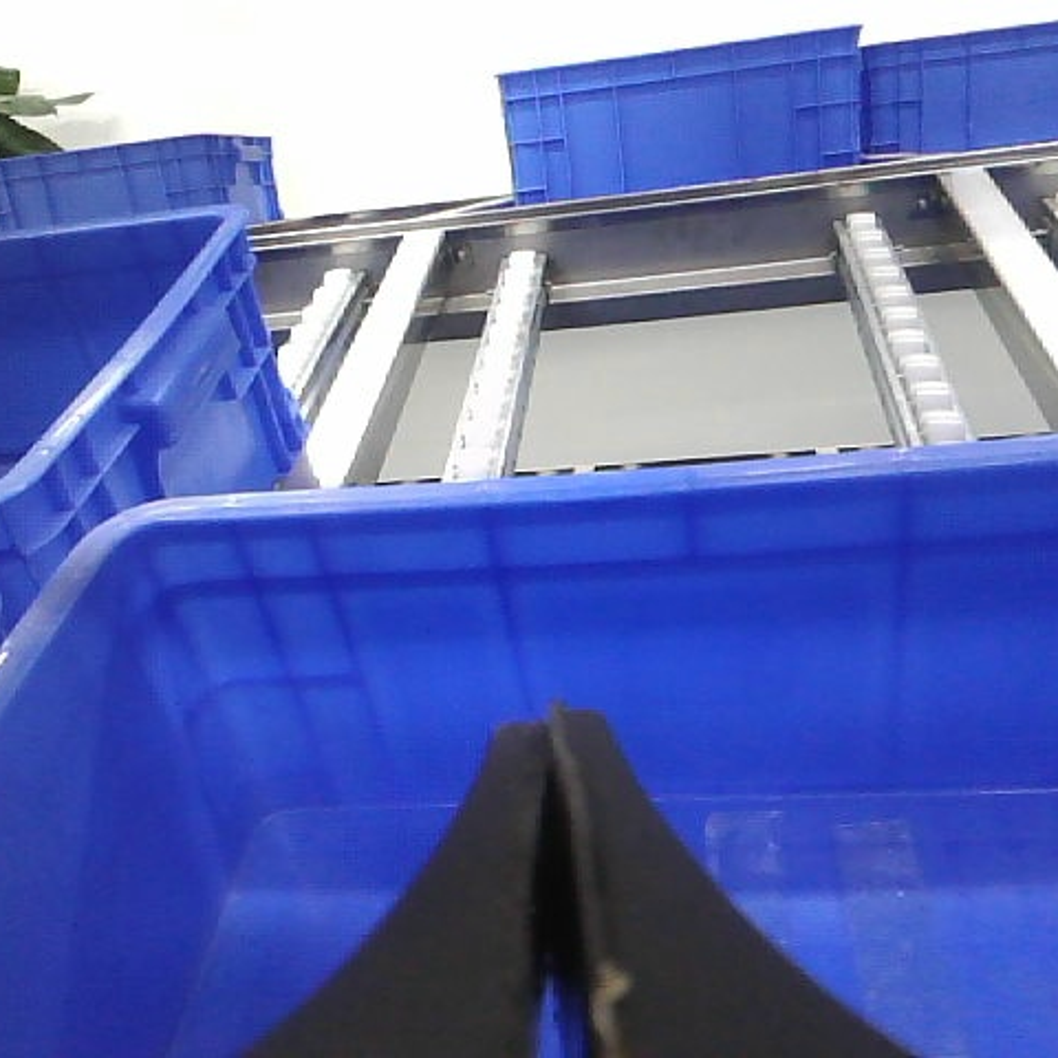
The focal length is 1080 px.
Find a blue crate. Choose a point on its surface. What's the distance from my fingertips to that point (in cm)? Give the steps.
Where the fingertips would meet: at (556, 801), depth ≈ 11.7 cm
Blue crate: at (748, 109), depth ≈ 133.9 cm
Ahead = object depth - fingertip depth = 133.9 - 11.7 = 122.2 cm
Right of the fingertips ≈ 26.6 cm
Down from the fingertips ≈ -51.6 cm
Straight-line distance = √(ahead² + right² + down²) = √(122.2² + 26.6² + (-51.6)²) = 135.3 cm
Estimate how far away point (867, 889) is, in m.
0.41
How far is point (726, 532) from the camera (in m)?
0.37
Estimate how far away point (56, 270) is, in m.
0.70
